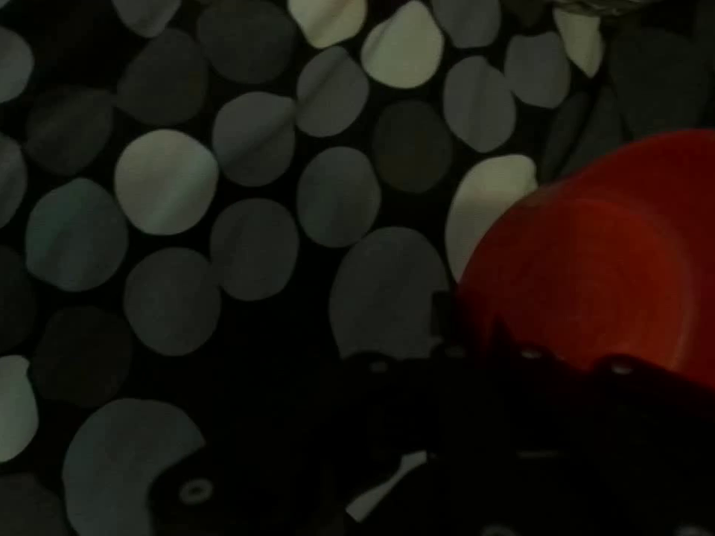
Input: Camera-to-spot at 494,65 range?
A) 336 mm
B) 183 mm
Output: A)
Input: For this image, determine the depth of the spot at 506,116.
A) 687 mm
B) 337 mm
Output: B)
Input: If I drew a straight line from the spot at 506,116 to the spot at 374,490, how long would it be?
A) 275 mm
B) 172 mm
C) 442 mm
D) 107 mm
Output: A)
Input: Roughly how far is the spot at 4,377 from the spot at 511,53 in the actual scene?
A) 343 mm
B) 500 mm
C) 235 mm
D) 161 mm
Output: A)
